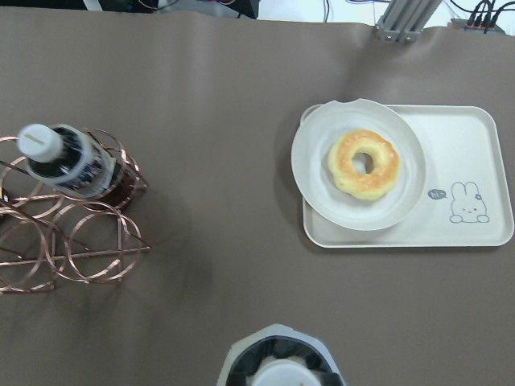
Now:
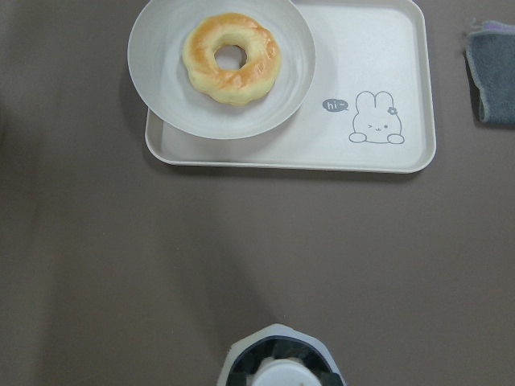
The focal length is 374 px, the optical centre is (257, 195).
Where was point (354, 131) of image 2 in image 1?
[453, 214]
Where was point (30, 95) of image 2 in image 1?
[208, 193]
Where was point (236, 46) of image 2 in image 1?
[363, 153]
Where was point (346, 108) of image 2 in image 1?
[445, 196]
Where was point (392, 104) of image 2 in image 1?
[477, 192]
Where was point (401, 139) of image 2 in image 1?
[487, 218]
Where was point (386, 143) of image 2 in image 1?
[476, 222]
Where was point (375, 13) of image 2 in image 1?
[457, 118]
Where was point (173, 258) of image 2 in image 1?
[335, 318]
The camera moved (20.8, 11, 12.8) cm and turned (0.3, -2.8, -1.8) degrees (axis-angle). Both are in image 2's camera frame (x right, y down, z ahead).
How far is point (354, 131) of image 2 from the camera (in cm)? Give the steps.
In image 1: (453, 214)
Lens distortion: small
Corrected for the turn = (453, 214) rotated by (-0.3, 2.8, 1.8) degrees = (476, 223)
Disparity in x = 476 - 354 = 122 px
Pixels from centre = 476 - 257 = 219 px
Depth = (focal length × move right - pixels from centre × move ahead) / disparity = (374 × 20.8 - 219 × 12.8) / 122 = (7779.2 - 2803.2) / 122 = 4976 / 122 = 40.8 cm
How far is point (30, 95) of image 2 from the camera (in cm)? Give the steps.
In image 1: (208, 193)
Lens distortion: small
Corrected for the turn = (208, 193) rotated by (-0.3, 2.8, 1.8) degrees = (227, 194)
Disparity in x = 227 - 30 = 197 px
Pixels from centre = 227 - 257 = -30 px
Depth = (focal length × move right - pixels from centre × move ahead) / disparity = (374 × 20.8 - (-30) × 12.8) / 197 = (7779.2 - (-384)) / 197 = 8163.2 / 197 = 41.4 cm
